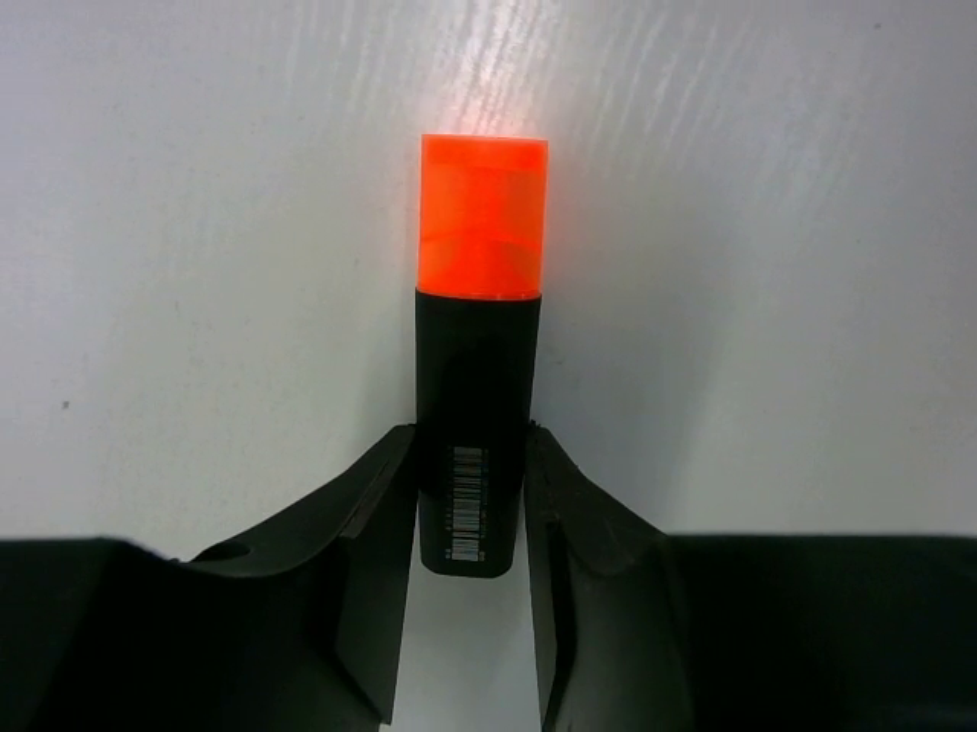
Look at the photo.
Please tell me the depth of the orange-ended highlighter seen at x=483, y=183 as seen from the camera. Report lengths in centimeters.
11.0 cm
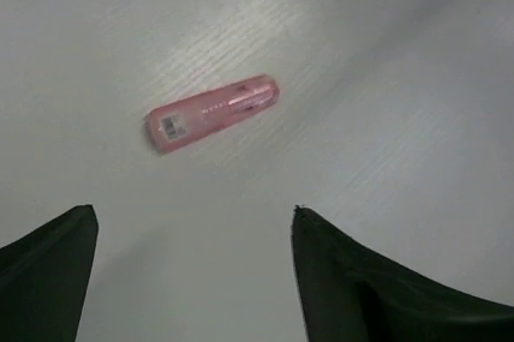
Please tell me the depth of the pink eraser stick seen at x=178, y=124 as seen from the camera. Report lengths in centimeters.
27.8 cm
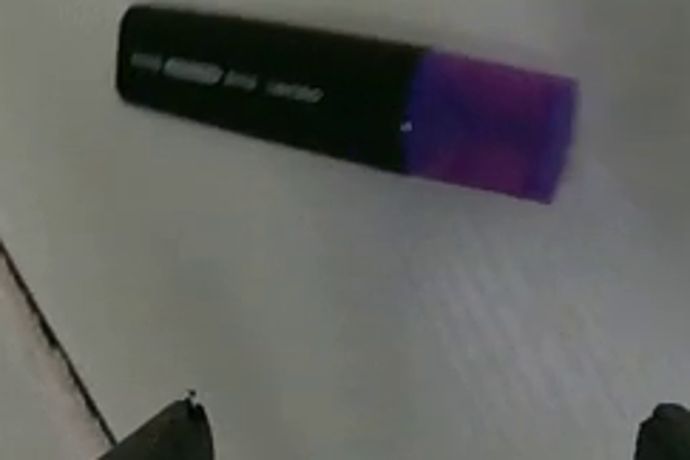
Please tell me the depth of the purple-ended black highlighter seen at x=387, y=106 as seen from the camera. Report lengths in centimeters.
23.0 cm
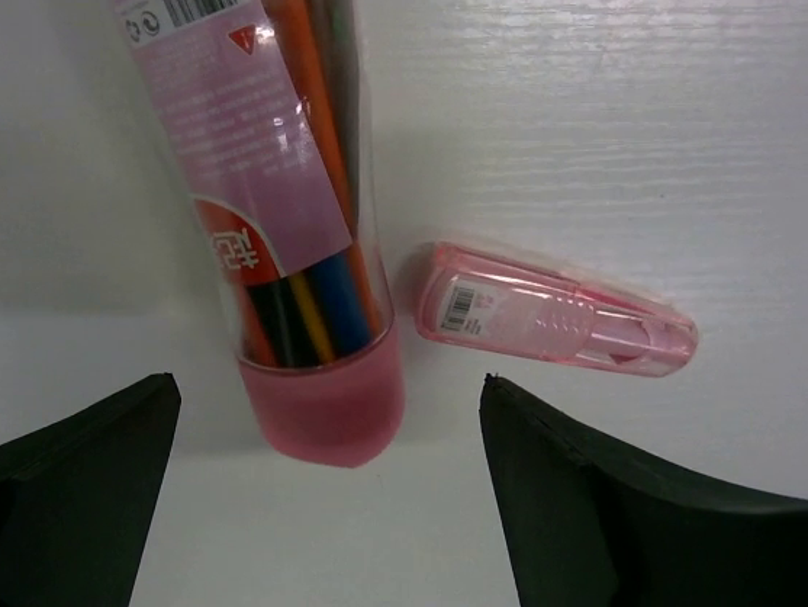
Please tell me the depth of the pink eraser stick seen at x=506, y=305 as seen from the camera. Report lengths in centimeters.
15.5 cm
